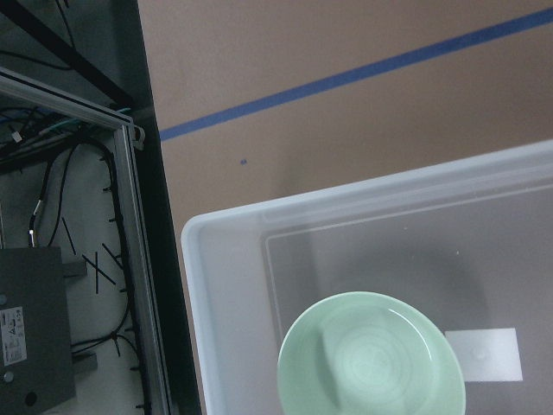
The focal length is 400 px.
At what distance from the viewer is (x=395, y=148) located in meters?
0.304

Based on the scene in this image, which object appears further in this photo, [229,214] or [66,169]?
[66,169]

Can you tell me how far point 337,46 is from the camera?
1.054 ft

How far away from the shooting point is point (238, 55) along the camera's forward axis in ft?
1.149

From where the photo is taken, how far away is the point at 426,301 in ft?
0.958

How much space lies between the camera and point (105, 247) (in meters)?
1.285

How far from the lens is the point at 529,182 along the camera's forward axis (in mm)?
272

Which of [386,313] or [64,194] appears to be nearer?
[386,313]

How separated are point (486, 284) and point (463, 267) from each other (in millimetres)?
18

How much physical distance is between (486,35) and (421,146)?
0.292ft

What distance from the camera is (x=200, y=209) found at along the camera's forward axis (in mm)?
359

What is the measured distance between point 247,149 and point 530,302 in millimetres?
239

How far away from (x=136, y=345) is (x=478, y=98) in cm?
120.5

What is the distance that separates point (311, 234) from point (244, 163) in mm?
85

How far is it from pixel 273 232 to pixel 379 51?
16.4cm

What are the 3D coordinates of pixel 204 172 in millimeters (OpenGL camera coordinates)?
(-65, 33, -358)

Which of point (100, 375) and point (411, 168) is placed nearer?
point (411, 168)

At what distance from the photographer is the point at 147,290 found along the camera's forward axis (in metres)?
1.226

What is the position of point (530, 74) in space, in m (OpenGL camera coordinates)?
(0.175, 0.093, -0.276)

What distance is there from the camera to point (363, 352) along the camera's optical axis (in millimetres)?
303

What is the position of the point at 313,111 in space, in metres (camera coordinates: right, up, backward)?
(0.029, 0.080, -0.327)

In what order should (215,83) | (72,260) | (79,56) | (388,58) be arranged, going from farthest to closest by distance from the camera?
(72,260) > (79,56) > (215,83) > (388,58)

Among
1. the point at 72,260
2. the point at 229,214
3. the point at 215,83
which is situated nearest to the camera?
the point at 229,214
